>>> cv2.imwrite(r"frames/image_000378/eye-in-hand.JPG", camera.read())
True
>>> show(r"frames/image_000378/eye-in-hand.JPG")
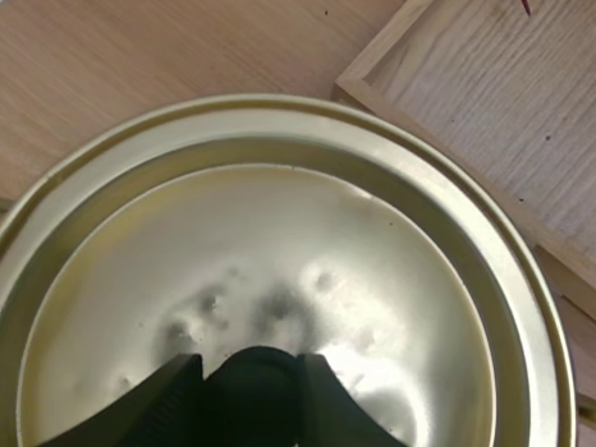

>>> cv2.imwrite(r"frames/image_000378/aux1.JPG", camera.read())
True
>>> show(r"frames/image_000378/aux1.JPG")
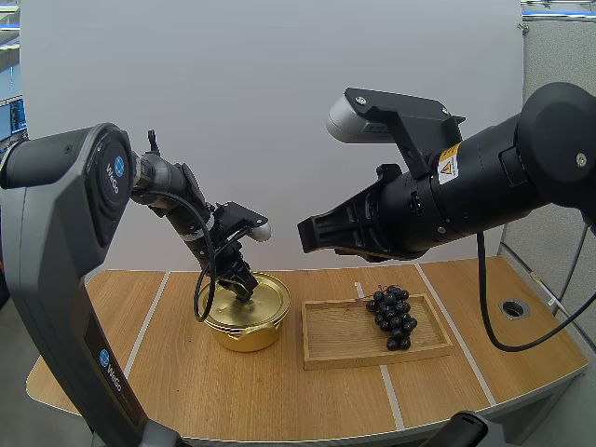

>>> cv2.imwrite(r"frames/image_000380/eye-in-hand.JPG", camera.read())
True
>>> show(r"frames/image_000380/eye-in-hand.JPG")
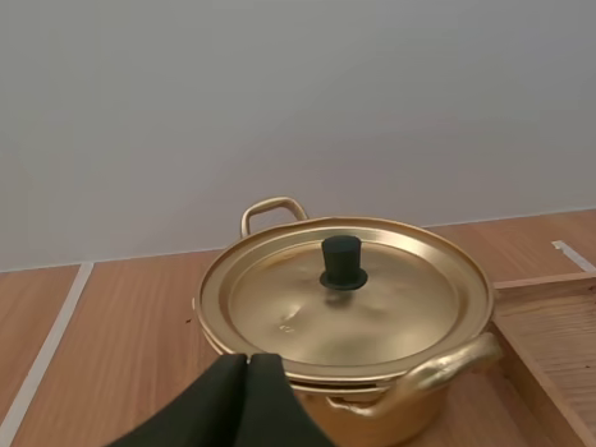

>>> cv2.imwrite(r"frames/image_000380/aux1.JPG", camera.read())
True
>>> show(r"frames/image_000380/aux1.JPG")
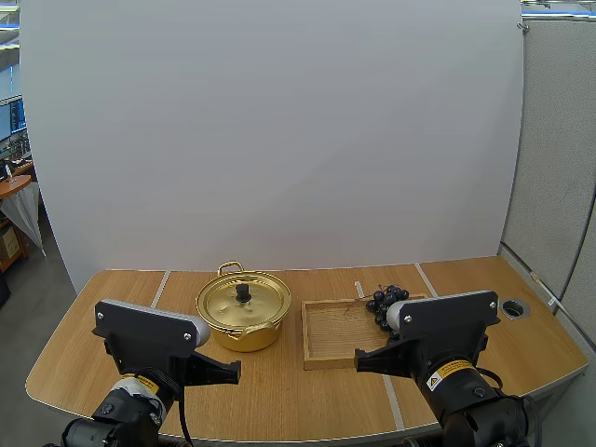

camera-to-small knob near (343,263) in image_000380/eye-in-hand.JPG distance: 27.5 cm
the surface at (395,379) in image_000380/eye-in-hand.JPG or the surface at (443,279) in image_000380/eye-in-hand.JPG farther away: The surface at (443,279) in image_000380/eye-in-hand.JPG
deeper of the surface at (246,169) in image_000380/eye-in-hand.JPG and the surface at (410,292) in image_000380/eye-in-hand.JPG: The surface at (246,169) in image_000380/eye-in-hand.JPG
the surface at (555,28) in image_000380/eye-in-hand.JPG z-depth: 43.5 cm
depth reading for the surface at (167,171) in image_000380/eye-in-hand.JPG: 45.5 cm
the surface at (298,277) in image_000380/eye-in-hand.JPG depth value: 29.6 cm
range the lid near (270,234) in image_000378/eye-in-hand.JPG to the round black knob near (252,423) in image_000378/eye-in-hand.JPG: 5.1 cm
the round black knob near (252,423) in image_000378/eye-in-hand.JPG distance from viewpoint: 11.6 cm
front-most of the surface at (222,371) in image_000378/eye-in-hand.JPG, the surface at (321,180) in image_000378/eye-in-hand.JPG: The surface at (222,371) in image_000378/eye-in-hand.JPG
